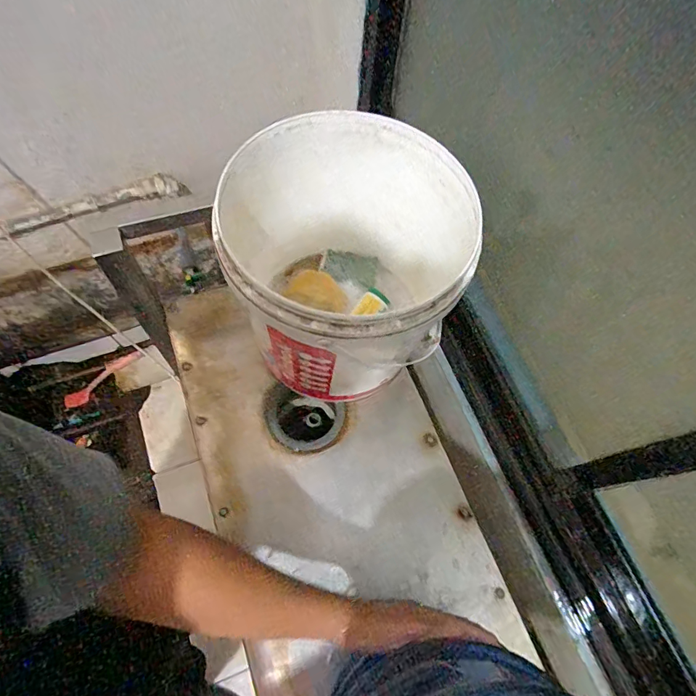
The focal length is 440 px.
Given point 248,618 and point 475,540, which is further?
point 475,540

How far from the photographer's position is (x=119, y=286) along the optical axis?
3.879ft

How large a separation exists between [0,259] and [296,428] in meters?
0.81

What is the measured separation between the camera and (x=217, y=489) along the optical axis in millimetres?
649

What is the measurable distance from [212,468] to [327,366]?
25.6 centimetres

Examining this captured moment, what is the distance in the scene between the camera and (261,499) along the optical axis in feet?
2.15

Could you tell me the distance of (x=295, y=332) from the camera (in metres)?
0.48

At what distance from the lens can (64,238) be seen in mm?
987

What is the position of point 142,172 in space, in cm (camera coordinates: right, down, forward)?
(-42.4, -36.1, 90.2)

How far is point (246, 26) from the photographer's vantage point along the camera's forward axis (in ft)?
1.99

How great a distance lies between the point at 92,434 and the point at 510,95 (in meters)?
1.53

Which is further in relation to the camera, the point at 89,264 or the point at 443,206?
the point at 89,264

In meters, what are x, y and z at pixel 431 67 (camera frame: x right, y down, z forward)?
(0.148, -0.498, 0.791)

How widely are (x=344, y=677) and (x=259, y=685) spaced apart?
22.0 centimetres

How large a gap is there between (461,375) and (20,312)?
3.552 ft

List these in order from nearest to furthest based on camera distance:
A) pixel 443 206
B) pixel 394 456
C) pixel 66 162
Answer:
pixel 443 206 → pixel 394 456 → pixel 66 162

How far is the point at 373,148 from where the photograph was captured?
0.60 metres

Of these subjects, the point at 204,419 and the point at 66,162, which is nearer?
the point at 204,419

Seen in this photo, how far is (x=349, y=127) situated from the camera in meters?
0.58

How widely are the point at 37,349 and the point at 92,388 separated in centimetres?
22.6

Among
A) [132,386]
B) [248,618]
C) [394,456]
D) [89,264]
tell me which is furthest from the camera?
[132,386]

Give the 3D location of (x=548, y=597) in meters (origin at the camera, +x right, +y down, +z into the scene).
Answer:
(0.297, 0.369, 0.649)

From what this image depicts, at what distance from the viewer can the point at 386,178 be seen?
64.2 cm
